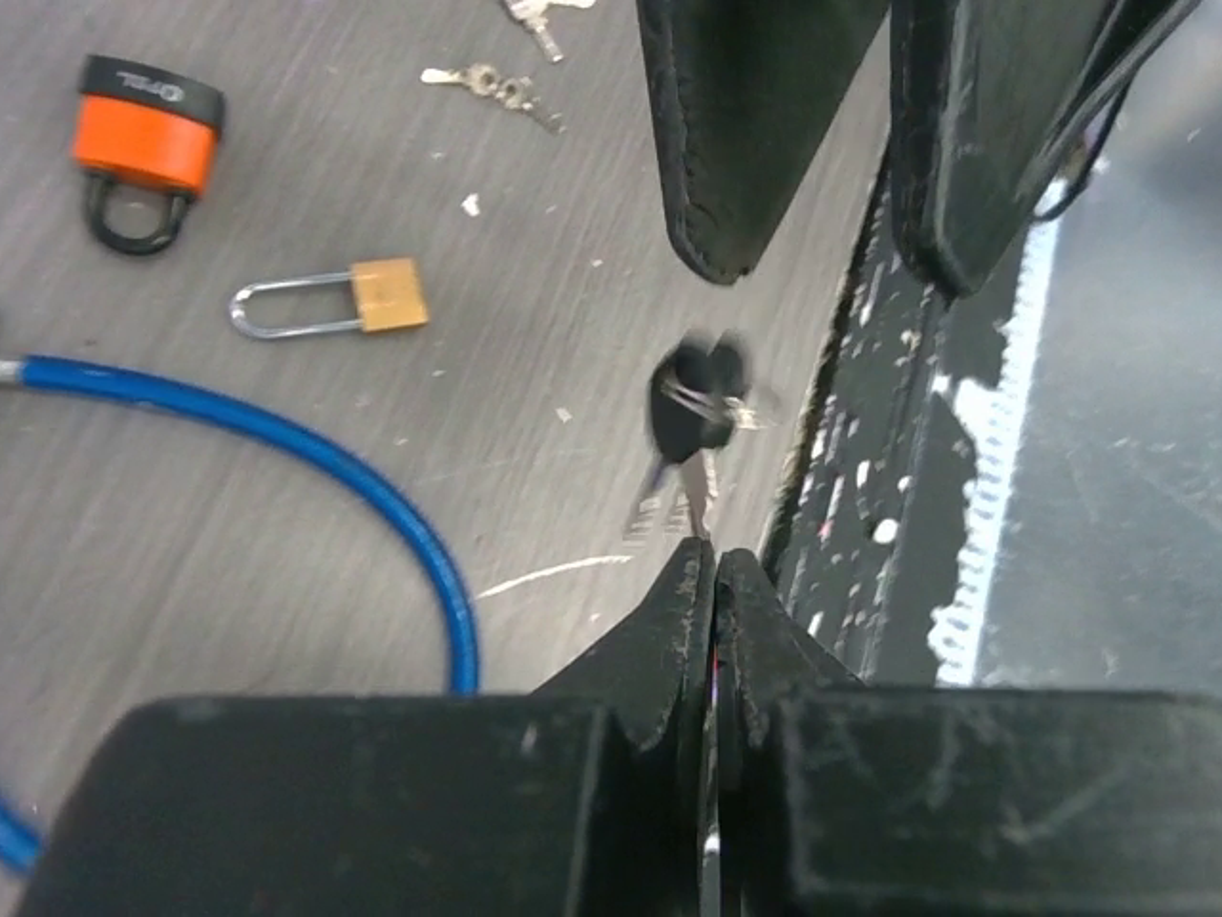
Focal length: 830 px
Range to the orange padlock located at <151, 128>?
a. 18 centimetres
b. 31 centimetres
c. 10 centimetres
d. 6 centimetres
b.
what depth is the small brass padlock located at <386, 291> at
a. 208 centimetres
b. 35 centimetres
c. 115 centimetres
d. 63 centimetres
b.
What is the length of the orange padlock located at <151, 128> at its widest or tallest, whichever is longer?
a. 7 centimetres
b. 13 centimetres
a.
